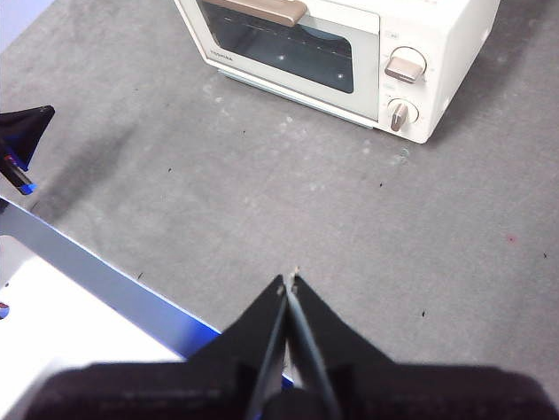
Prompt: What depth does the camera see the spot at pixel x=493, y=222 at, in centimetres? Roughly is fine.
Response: About 46 centimetres

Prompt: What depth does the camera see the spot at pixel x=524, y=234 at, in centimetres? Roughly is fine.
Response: About 45 centimetres

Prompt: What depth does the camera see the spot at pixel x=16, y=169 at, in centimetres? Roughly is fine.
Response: About 48 centimetres

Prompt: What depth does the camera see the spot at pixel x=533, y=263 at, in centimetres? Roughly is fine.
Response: About 43 centimetres

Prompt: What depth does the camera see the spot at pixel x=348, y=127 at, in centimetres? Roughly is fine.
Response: About 55 centimetres

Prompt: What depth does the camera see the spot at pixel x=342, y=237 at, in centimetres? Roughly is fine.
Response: About 49 centimetres

